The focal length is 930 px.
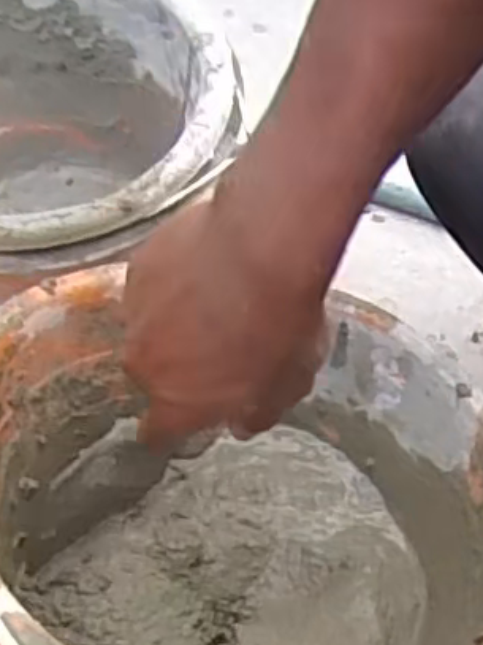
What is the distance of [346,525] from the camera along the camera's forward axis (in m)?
0.500

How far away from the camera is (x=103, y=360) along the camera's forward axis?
501 millimetres

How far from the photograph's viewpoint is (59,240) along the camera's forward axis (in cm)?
52.6

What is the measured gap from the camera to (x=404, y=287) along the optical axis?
28.02 inches

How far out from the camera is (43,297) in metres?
0.462

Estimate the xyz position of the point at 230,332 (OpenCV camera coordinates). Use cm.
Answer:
(-0.4, 0.4, 34.2)

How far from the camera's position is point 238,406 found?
372 mm

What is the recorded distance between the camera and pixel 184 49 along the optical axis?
61.7 centimetres

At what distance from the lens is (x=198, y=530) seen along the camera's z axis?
0.493m

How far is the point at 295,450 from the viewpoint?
0.529 meters

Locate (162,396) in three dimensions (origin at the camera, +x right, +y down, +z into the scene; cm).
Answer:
(-3.2, 3.1, 37.8)

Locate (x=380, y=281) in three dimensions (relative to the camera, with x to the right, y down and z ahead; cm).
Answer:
(10.9, -3.0, 71.9)

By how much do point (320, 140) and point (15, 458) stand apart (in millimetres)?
246
